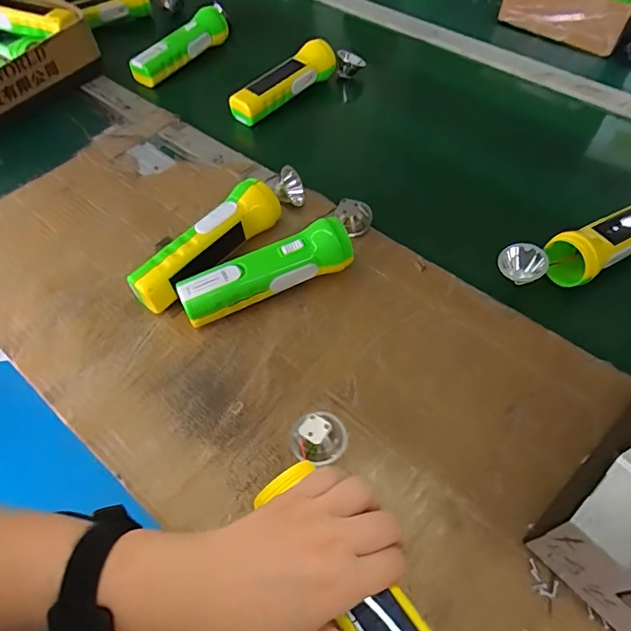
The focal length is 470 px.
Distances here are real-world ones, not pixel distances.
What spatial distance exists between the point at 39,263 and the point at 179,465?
0.273m

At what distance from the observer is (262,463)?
370 millimetres

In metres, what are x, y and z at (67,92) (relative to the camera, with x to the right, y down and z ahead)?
(-0.344, -0.309, 0.659)

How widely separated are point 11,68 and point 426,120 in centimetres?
64.9

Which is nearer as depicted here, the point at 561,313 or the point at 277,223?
the point at 277,223

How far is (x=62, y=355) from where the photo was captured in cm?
42.5

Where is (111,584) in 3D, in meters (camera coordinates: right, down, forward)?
(-0.105, 0.139, 0.244)

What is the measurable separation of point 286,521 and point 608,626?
226mm

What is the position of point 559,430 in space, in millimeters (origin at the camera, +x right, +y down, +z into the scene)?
(199, 94, 387)

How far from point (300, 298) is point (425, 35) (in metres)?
0.577

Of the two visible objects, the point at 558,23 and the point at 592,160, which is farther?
the point at 592,160

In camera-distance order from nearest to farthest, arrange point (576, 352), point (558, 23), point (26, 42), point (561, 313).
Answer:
point (576, 352) → point (26, 42) → point (558, 23) → point (561, 313)

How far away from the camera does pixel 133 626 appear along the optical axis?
244 mm

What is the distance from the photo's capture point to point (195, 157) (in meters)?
0.578

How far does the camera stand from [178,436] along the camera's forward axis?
382 millimetres

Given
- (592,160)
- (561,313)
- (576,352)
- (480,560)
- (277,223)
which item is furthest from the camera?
(561,313)

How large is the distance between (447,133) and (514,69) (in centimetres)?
17.3

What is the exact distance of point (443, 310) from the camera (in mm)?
450

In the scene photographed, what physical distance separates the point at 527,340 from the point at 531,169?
1.853 ft

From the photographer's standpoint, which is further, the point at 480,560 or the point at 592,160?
the point at 592,160

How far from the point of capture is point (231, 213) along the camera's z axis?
1.532ft

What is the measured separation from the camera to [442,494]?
0.355m

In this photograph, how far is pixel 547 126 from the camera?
0.821 m
